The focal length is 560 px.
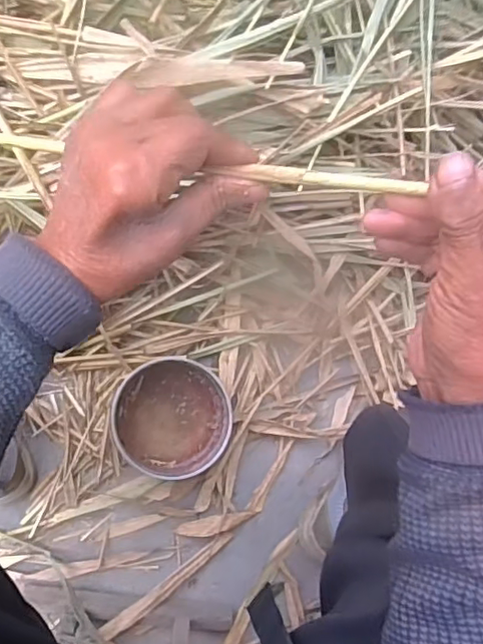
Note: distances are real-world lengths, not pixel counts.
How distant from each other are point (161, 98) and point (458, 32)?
22.51 inches

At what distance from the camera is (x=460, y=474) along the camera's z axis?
288 millimetres

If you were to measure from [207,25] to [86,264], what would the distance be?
435mm

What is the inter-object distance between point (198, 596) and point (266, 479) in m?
0.195

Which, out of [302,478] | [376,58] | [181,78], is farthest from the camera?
[302,478]

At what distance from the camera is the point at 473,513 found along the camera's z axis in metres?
0.285

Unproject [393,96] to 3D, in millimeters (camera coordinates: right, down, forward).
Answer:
(166, -248, 652)

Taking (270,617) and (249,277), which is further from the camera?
(249,277)

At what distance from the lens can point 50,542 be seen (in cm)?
76.8

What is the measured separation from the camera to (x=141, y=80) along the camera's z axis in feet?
1.919

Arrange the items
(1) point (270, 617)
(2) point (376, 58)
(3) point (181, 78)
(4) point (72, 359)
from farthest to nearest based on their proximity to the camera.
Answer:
(4) point (72, 359) > (2) point (376, 58) > (3) point (181, 78) > (1) point (270, 617)

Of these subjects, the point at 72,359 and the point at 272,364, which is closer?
the point at 72,359

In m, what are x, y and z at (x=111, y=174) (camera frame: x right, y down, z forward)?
(-0.061, -0.068, 0.260)

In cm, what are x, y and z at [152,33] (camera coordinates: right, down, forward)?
(-10.1, -32.1, 63.9)

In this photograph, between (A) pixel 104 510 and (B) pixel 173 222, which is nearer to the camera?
(B) pixel 173 222

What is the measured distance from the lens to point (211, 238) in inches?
30.55

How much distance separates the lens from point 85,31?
60.6 centimetres

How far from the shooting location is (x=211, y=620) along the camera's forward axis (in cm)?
79.3

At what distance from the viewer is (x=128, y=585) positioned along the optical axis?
30.70 inches

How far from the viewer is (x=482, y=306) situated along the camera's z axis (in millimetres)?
273

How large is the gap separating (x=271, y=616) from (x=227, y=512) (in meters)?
0.337

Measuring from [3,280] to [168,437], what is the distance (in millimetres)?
551

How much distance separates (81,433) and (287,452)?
0.305 meters
